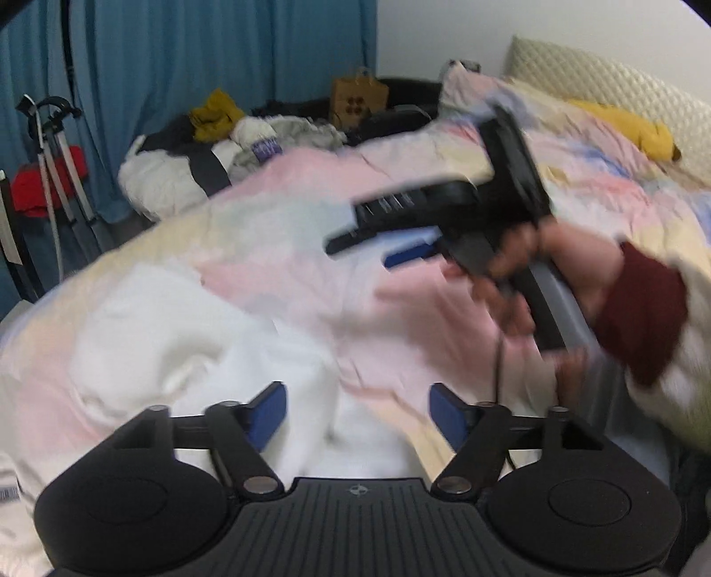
Which object, pixel (253, 144) or the pastel bedspread @ (285, 231), has more distance to the camera? Pixel (253, 144)
What's the z-distance of pixel (459, 47) from the camera? 1.336 m
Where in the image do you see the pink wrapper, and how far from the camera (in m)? Pink wrapper not visible
Distance from pixel (193, 73) to pixel (262, 208)? 1.245 m
